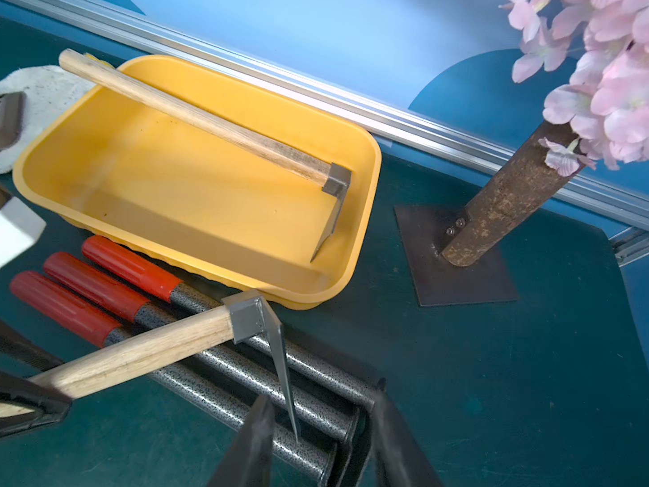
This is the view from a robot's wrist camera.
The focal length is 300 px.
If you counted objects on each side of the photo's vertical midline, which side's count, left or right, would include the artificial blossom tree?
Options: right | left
right
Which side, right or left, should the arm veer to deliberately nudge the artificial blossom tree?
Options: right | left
right
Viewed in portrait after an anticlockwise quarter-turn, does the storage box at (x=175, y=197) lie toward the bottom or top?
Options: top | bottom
bottom
